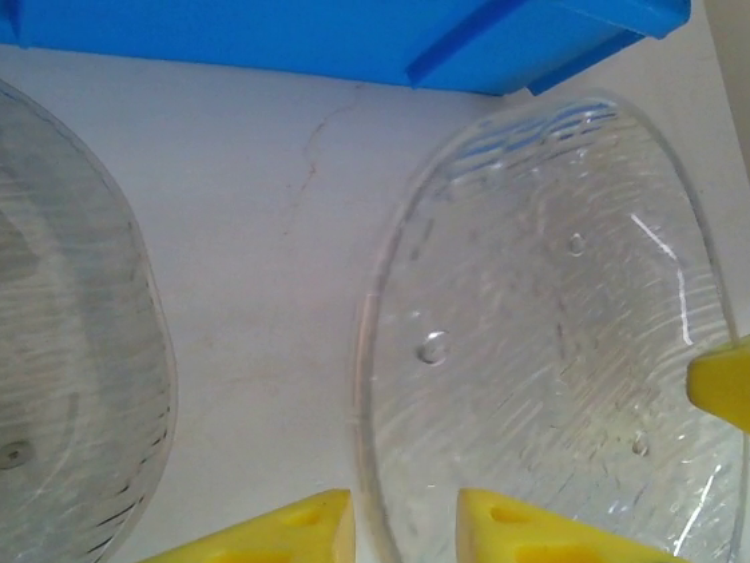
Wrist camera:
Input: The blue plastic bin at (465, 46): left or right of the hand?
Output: The answer is right.
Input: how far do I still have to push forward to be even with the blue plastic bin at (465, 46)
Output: Estimated 168mm.
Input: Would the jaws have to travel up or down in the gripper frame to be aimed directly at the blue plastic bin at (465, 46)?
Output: It's up.
